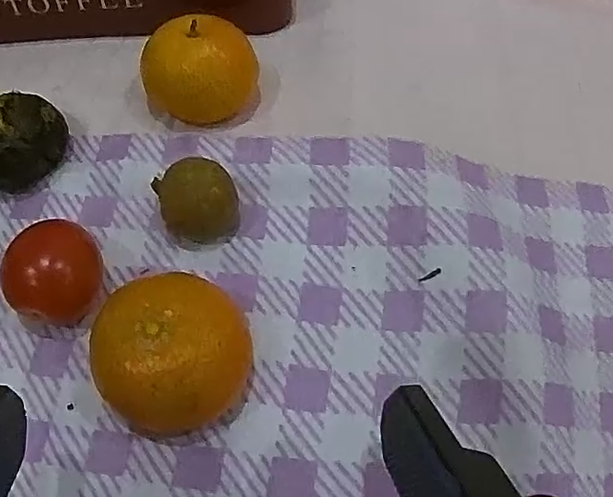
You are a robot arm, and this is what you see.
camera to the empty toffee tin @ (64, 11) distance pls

roughly 215 mm

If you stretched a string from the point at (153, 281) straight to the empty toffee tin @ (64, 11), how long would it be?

roughly 142 mm

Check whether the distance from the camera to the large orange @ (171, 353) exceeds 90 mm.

yes

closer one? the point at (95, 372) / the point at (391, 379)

the point at (95, 372)

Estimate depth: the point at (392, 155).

roughly 197 mm

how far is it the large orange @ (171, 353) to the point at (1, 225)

roughly 92 mm

